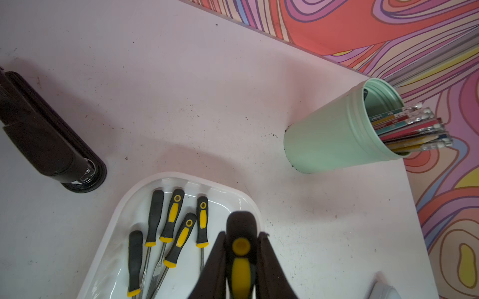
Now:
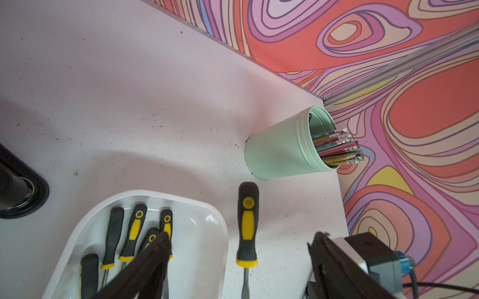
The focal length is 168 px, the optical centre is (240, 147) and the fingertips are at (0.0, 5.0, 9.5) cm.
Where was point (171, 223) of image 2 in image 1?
[207, 210]
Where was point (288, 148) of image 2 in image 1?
[337, 134]
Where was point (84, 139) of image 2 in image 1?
[133, 128]
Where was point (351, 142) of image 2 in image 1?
[429, 119]
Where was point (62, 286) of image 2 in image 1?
[114, 256]
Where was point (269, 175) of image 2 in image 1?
[313, 168]
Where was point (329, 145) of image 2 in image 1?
[395, 125]
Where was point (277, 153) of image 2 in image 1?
[324, 140]
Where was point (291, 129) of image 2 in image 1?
[339, 110]
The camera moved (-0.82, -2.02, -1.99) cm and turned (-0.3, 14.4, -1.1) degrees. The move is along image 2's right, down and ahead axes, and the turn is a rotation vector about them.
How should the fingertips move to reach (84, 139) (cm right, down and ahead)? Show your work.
Match in image 1: (133, 128)
Lens distortion: small
With the camera's turn undone = (133, 128) rotated by (0.3, -14.4, 1.1) degrees = (61, 120)
Disparity in x = 61 - 84 = -23 px
Pixels from centre = 61 - 240 = -179 px
Depth = (focal length * move right - pixels from centre * move ahead) / disparity = (168 * (-0.82) - (-179) * (-1.99)) / (-23) = (-137.76 - 356.21) / (-23) = -493.97 / (-23) = 21.5 cm
Right of the camera ≈ -20.1 cm
Down from the camera ≈ -0.9 cm
From the fingertips = (right, down, depth) - fingertips = (-20.1, -0.9, 21.5) - (0.0, 5.0, 9.5) = (-20.1, -5.9, 12.0) cm
Between the fingers? no
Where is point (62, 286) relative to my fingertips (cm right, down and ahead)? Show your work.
Match in image 1: (114, 256)
Lens distortion: small
With the camera's turn undone = (114, 256) rotated by (0.3, -14.4, 1.1) degrees = (28, 281)
Disparity in x = 28 - 62 = -34 px
Pixels from centre = 28 - 240 = -212 px
Depth = (focal length * move right - pixels from centre * move ahead) / disparity = (168 * (-0.82) - (-212) * (-1.99)) / (-34) = (-137.76 - 421.88) / (-34) = -559.64 / (-34) = 16.5 cm
Right of the camera ≈ -17.6 cm
Down from the camera ≈ 12.9 cm
From the fingertips = (right, down, depth) - fingertips = (-17.6, 12.9, 16.5) - (0.0, 5.0, 9.5) = (-17.6, 7.9, 7.0) cm
Between the fingers? no
